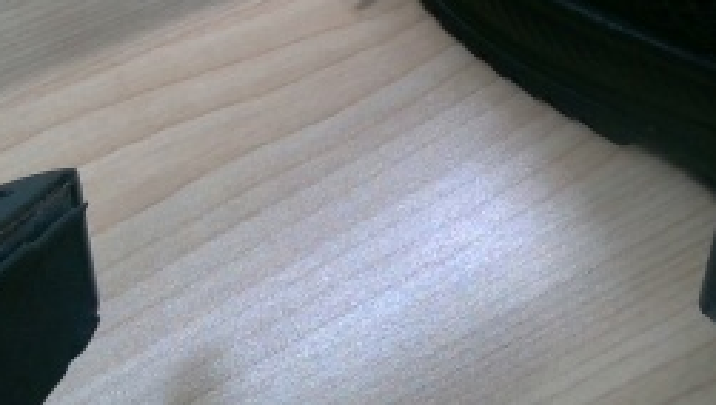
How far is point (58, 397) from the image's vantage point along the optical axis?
12.0 centimetres

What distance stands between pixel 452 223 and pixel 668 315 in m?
0.048

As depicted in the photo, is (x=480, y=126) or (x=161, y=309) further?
(x=480, y=126)

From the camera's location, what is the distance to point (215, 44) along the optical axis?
0.161 meters

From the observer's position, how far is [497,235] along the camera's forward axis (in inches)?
5.30

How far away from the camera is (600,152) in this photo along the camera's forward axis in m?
0.144

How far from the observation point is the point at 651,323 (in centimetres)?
12.5

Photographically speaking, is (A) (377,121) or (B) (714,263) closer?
(B) (714,263)

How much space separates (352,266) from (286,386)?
28 mm

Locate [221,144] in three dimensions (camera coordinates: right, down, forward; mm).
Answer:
(-32, -14, 147)

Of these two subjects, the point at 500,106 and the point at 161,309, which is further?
the point at 500,106

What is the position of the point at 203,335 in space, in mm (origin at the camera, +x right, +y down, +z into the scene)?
(-31, 27, 125)

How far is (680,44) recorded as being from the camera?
0.384 ft

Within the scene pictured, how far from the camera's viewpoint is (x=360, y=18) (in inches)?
6.49

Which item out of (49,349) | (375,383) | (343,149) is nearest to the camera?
(49,349)

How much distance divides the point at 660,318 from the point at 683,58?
5.2 cm

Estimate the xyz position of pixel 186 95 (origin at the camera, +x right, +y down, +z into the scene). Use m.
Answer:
(-0.042, -0.027, 0.154)

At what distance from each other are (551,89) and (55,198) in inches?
4.36

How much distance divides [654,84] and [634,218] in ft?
0.097

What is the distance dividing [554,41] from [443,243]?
5.2 centimetres

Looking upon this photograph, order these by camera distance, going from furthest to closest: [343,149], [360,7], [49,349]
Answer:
1. [360,7]
2. [343,149]
3. [49,349]

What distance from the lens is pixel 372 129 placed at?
14.8 cm

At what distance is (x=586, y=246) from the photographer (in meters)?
0.133
